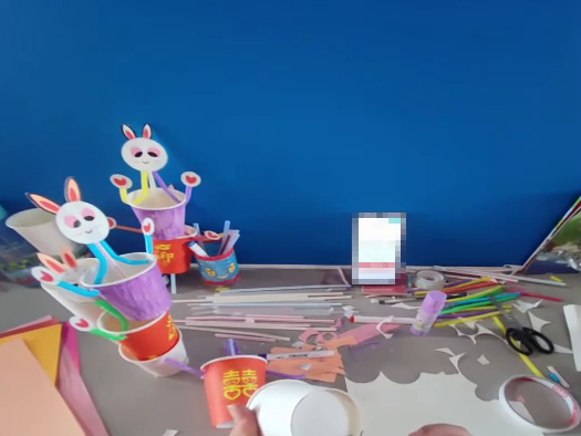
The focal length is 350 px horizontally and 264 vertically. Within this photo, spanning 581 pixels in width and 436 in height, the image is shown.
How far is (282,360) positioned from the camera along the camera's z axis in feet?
1.394

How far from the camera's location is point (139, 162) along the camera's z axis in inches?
18.45

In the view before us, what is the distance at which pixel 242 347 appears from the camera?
45.1 centimetres

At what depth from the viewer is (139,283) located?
13.20 inches

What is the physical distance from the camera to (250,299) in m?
0.546

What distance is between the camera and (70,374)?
43.3 centimetres

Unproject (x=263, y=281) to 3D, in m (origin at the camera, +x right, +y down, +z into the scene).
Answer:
(-0.046, 0.145, 0.589)

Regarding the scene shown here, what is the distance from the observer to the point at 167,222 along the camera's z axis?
480 millimetres

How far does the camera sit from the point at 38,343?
48.4 centimetres

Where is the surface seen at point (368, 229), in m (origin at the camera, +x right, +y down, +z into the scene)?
(0.121, 0.024, 0.534)

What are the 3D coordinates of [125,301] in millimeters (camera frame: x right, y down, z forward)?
(-162, 109, 338)

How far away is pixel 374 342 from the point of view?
1.479 ft

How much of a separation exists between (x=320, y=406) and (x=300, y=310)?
1.069 ft

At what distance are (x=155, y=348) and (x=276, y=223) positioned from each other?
41.5 centimetres

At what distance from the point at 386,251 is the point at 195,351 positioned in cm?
33.8

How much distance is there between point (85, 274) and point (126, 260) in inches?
1.56
